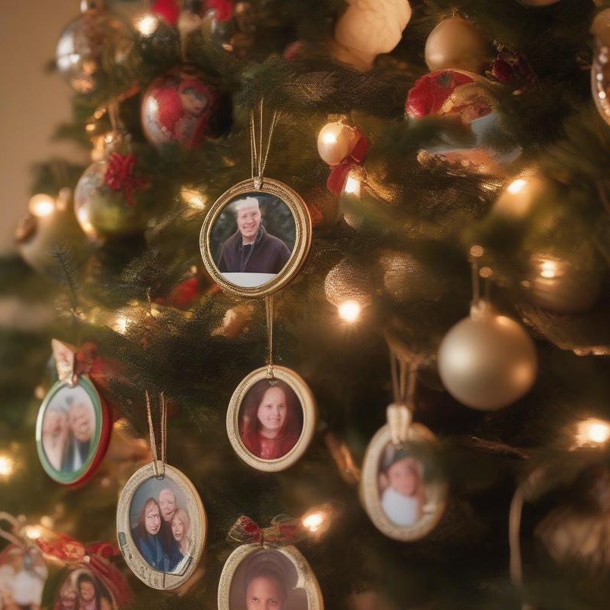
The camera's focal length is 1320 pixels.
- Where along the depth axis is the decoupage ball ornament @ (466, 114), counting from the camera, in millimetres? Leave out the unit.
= 830
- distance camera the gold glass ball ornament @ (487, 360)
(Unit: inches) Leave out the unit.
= 31.0
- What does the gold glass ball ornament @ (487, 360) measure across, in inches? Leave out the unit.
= 2.4
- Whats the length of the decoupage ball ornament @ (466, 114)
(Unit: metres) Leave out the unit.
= 0.078
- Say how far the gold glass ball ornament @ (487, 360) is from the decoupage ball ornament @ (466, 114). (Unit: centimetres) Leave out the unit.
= 16.1
